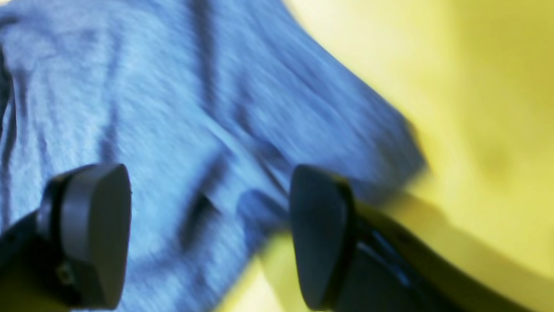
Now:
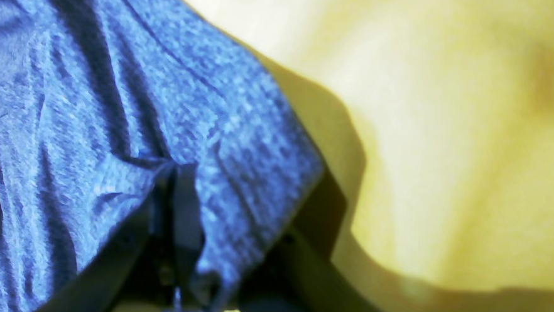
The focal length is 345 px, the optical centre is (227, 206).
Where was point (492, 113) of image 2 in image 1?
[467, 188]
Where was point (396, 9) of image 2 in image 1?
[435, 119]
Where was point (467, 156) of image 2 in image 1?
[449, 206]
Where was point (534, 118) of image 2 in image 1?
[484, 197]
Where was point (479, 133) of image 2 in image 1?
[458, 196]
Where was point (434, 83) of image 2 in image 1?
[443, 165]
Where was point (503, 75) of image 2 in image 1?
[477, 172]
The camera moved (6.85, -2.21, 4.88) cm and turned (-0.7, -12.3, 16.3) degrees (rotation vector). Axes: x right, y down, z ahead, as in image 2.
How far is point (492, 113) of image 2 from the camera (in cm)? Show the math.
In image 1: (467, 188)
Lens distortion: small
Corrected for the turn = (467, 188) rotated by (0.7, 12.3, -16.3) degrees = (578, 88)
Shift in x = 578 − 492 = 86 px
Pixels from centre = 578 − 227 = 351 px
Depth = (focal length × move right − pixels from centre × move ahead) / shift = (345 × 6.85 − 351 × 4.88) / 86 = (2363.25 − 1712.88) / 86 = 650.37 / 86 = 7.6 cm
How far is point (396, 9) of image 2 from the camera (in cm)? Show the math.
In image 1: (435, 119)
Lens distortion: small
Corrected for the turn = (435, 119) rotated by (0.7, 12.3, -16.3) degrees = (511, 24)
Shift in x = 511 − 396 = 115 px
Pixels from centre = 511 − 227 = 284 px
Depth = (focal length × move right − pixels from centre × move ahead) / shift = (345 × 6.85 − 284 × 4.88) / 115 = (2363.25 − 1385.92) / 115 = 977.33 / 115 = 8.5 cm
